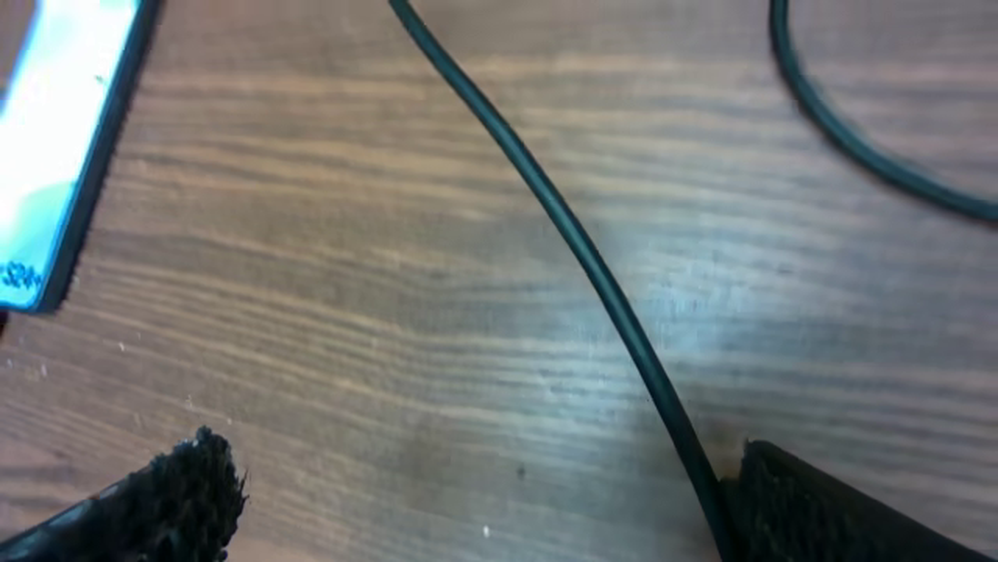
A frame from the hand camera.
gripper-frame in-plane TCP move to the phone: 0.193 m left, then 0.050 m up.
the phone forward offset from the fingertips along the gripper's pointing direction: 0.163 m.
